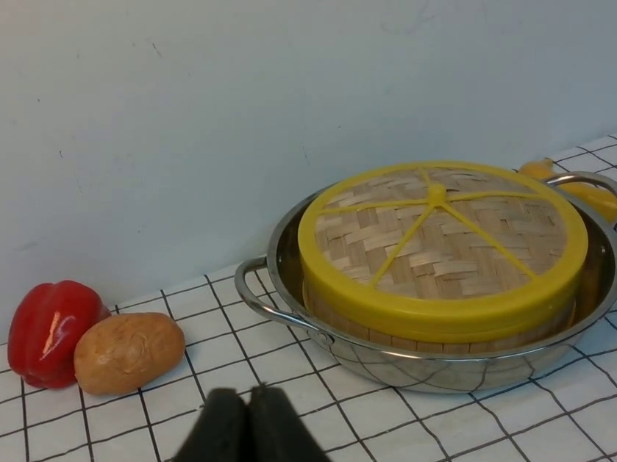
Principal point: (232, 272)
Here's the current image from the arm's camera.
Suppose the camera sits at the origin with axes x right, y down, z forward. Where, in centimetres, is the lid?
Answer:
[15.6, -2.2, 49.0]
